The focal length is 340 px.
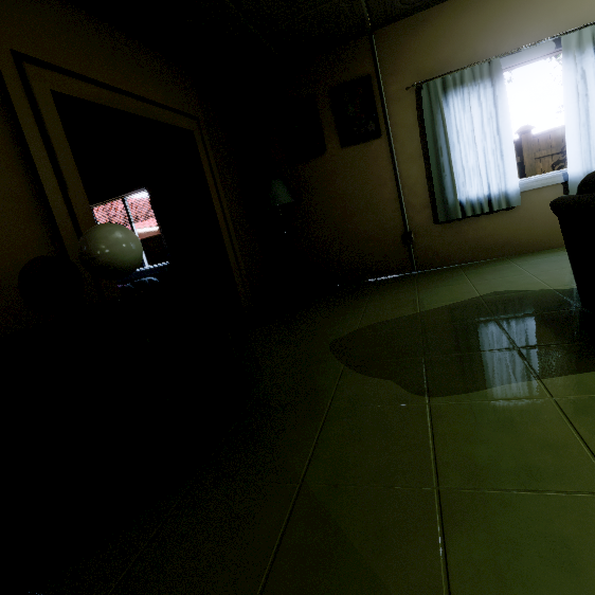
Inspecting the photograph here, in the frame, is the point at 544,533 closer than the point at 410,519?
Yes

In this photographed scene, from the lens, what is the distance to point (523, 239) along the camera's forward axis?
12.5 ft

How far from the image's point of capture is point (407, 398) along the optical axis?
172cm

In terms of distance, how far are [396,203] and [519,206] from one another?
133cm

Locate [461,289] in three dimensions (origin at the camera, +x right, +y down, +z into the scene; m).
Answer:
(1.54, -0.08, 3.16)

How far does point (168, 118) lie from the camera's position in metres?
3.07

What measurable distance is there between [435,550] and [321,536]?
0.34 meters

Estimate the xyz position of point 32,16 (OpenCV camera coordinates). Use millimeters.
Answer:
(-1602, -1706, 1991)

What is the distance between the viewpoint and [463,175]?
3749mm

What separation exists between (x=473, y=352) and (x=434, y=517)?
116cm

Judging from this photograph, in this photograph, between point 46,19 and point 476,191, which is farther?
point 476,191

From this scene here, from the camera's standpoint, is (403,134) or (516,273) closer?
(516,273)

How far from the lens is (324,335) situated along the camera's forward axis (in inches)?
114

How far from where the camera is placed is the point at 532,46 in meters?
3.23

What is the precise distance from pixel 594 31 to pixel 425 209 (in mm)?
2166

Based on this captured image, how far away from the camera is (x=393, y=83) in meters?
3.74

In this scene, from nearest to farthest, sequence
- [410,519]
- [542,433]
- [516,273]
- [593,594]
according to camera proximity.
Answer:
[593,594], [410,519], [542,433], [516,273]

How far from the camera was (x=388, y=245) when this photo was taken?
428 centimetres

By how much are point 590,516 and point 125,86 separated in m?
3.56

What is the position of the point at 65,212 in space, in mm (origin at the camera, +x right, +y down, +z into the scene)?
(-1394, -517, 2033)

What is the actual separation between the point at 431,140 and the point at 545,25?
1414 millimetres

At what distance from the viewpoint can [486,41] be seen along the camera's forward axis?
3378 mm

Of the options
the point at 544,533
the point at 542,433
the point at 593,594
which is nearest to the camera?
the point at 593,594
